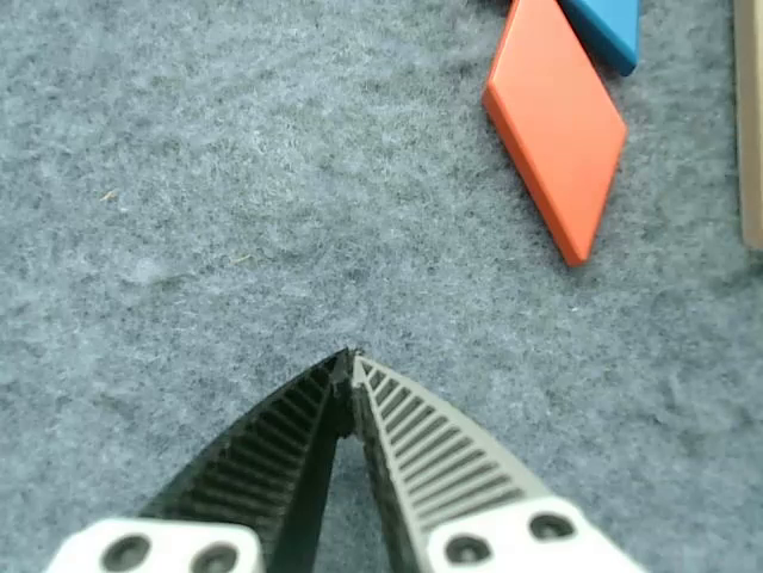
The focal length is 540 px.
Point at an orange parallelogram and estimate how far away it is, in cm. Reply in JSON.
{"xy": [556, 137], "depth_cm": 12.7}
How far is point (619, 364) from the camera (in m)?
0.129
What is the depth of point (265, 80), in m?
0.142
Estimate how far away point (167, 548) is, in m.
0.070
